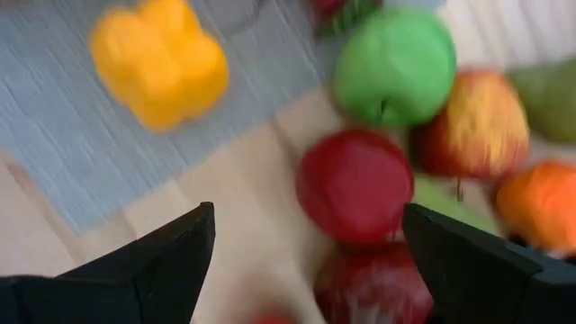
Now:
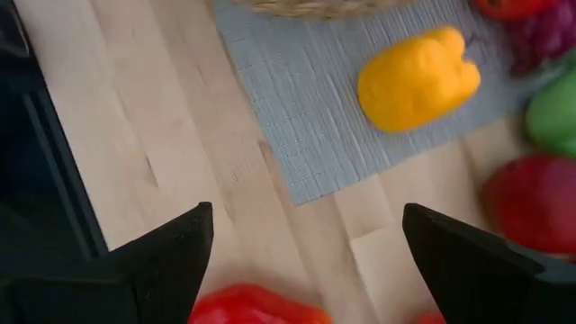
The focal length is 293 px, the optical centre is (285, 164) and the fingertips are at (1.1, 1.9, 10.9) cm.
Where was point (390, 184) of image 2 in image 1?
[192, 189]
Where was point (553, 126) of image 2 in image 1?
[347, 94]
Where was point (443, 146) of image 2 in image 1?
[248, 132]
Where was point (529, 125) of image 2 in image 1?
[337, 94]
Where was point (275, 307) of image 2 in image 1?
out of view
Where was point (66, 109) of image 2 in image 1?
out of view
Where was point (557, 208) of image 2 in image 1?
[346, 196]
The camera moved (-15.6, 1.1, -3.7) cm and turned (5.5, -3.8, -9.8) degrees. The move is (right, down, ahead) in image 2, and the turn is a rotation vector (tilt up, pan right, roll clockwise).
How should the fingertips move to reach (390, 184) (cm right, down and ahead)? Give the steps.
In image 1: (192, 189)
Lens distortion: small
Without the rotation = (192, 189) rotated by (-5.5, 3.8, 9.8) degrees = (207, 202)
Disparity in x = 207 - 390 = -183 px
Pixels from centre = 207 - 285 = -78 px
Depth = (focal length · move right - pixels from centre · move ahead) / disparity = (293 · (-15.6) - (-78) · (-3.7)) / (-183) = (-4570.8 - 288.6) / (-183) = -4859.4 / (-183) = 26.6 cm
Right of the camera = (x - centre x) · depth / focal length = (390 - 285) · 26.6 / 293 = 9.5 cm
Down from the camera = (y - centre y) · depth / focal length = (184 - 164) · 26.6 / 293 = 1.8 cm
From the fingertips = (right, down, depth) - fingertips = (9.5, 1.8, 26.6) - (1.1, 1.9, 10.9) = (8.4, -0.1, 15.7) cm
Is that point where the fingertips would close? no
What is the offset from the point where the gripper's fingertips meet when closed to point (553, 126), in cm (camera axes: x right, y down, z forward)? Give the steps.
In image 1: (347, 94)
Lens distortion: small
Without the rotation = (347, 94) rotated by (-5.5, 3.8, 9.8) degrees = (375, 135)
Disparity in x = 375 - 553 = -178 px
Pixels from centre = 375 - 285 = 90 px
Depth = (focal length · move right - pixels from centre · move ahead) / disparity = (293 · (-15.6) - 90 · (-3.7)) / (-178) = (-4570.8 - (-333)) / (-178) = -4237.8 / (-178) = 23.8 cm
Right of the camera ≈ 22.1 cm
Down from the camera ≈ -3.1 cm
From the fingertips = (right, down, depth) - fingertips = (22.1, -3.1, 23.8) - (1.1, 1.9, 10.9) = (21.0, -5.0, 12.9) cm
Is that point where the fingertips would close? no
